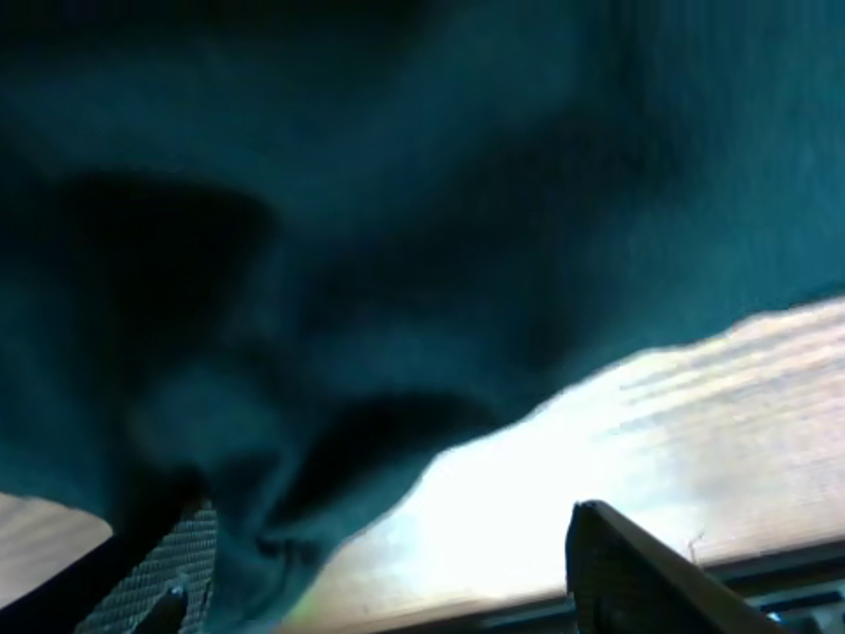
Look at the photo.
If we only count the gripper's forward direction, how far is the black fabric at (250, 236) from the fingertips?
roughly 1.0 in

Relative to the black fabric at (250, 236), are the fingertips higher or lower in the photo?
lower

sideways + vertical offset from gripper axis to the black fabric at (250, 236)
left 1.0 in / up 1.6 in

